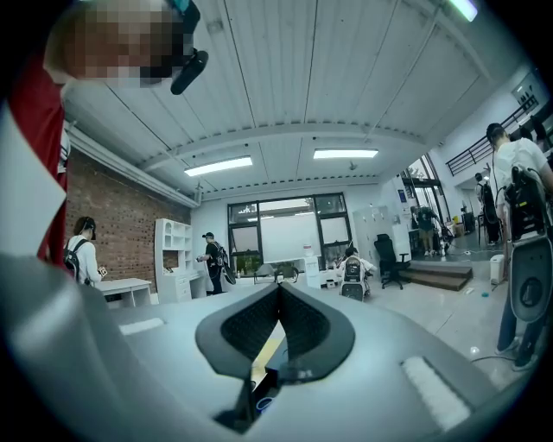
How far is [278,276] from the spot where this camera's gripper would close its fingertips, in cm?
312.0

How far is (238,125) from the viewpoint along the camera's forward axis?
1.556 m

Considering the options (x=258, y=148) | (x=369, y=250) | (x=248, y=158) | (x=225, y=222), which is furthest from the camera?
(x=225, y=222)

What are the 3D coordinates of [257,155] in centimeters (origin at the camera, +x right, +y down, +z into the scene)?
(-37.9, -118.4, 228.0)

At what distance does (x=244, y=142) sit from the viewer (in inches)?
65.94

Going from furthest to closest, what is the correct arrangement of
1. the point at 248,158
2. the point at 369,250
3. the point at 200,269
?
1. the point at 200,269
2. the point at 369,250
3. the point at 248,158

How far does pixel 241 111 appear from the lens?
1.347 m

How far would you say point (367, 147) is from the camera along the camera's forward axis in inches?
81.43

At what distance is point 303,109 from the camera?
4.536ft

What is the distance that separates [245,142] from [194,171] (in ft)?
3.219

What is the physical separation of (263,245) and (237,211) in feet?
4.207

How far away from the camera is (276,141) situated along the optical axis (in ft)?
6.416

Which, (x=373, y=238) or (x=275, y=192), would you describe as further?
(x=275, y=192)

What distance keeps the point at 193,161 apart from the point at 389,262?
4453mm

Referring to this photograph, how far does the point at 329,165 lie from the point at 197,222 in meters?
3.905

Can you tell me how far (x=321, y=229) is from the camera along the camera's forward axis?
11.455 feet

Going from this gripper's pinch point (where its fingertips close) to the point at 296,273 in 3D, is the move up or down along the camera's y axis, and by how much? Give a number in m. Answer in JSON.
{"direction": "down", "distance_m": 1.158}

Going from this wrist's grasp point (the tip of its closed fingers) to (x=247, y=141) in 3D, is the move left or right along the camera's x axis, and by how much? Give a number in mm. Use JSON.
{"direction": "left", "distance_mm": 427}

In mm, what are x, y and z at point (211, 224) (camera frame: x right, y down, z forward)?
(-1929, 173, 3507)

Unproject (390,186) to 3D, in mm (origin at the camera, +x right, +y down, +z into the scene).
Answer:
(3586, -1019, 3310)

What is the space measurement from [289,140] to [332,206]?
234.8cm

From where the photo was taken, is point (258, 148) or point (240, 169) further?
point (240, 169)

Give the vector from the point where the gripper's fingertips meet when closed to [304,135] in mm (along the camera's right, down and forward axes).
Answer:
(385, -1243, 1552)

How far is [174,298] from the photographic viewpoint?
1.827 metres

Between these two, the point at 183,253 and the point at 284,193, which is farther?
the point at 284,193

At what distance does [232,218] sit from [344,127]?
347.3 centimetres

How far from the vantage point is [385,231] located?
2.627 meters
